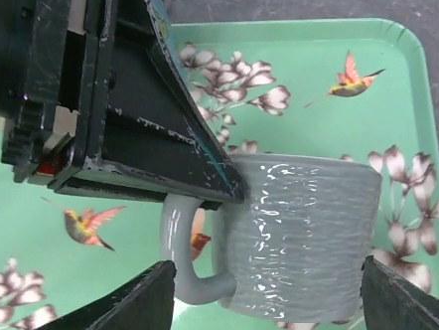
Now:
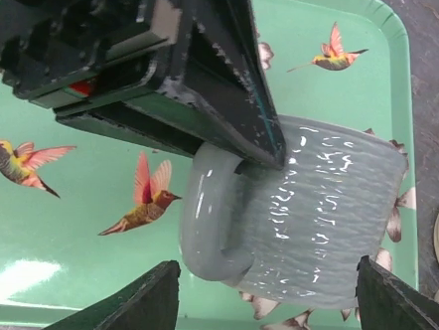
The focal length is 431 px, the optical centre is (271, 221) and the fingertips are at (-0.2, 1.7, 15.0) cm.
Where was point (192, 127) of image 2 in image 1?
[137, 185]
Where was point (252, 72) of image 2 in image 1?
[195, 127]
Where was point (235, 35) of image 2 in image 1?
[176, 101]
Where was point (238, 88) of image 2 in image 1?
[182, 144]
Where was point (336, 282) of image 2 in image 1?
[311, 297]
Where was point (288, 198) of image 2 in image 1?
[259, 226]
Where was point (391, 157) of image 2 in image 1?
[350, 176]
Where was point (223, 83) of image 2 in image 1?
[165, 144]
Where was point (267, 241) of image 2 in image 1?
[244, 265]
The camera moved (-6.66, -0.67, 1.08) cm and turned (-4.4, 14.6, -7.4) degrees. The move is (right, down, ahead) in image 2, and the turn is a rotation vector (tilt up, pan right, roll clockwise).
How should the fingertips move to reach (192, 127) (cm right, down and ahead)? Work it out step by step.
Match in image 1: (137, 185)
Lens distortion: small
Without the rotation = (137, 185) rotated by (4.4, -14.6, 7.4) degrees = (10, 118)
Shift in x = 10 - 192 = -182 px
Pixels from centre = 10 - 271 = -261 px
Depth = (focal length × move right - pixels from centre × move ahead) / shift = (431 × (-6.66) - (-261) × 1.08) / (-182) = (-2870.46 - (-281.88)) / (-182) = -2588.58 / (-182) = 14.2 cm
Right of the camera = (x - centre x) × depth / focal length = (192 - 271) × 14.2 / 431 = -2.6 cm
Down from the camera = (y - centre y) × depth / focal length = (127 - 221) × 14.2 / 431 = -3.1 cm
Offset = (right, down, depth) - fingertips = (-2.6, -3.1, 14.2) - (-0.2, 1.7, 15.0) = (-2.4, -4.8, -0.8) cm
Would closing now pinch that exact spot? no
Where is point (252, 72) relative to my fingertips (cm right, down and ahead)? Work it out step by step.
Match in image 1: (195, 127)
Lens distortion: small
Without the rotation = (195, 127) rotated by (4.4, -14.6, 7.4) degrees = (88, 65)
Shift in x = 88 - 252 = -164 px
Pixels from centre = 88 - 271 = -183 px
Depth = (focal length × move right - pixels from centre × move ahead) / shift = (431 × (-6.66) - (-183) × 1.08) / (-164) = (-2870.46 - (-197.64)) / (-164) = -2672.82 / (-164) = 16.3 cm
Right of the camera = (x - centre x) × depth / focal length = (252 - 271) × 16.3 / 431 = -0.7 cm
Down from the camera = (y - centre y) × depth / focal length = (72 - 221) × 16.3 / 431 = -5.6 cm
Offset = (right, down, depth) - fingertips = (-0.7, -5.6, 16.3) - (-0.2, 1.7, 15.0) = (-0.5, -7.3, 1.3) cm
Would closing now pinch that exact spot? no
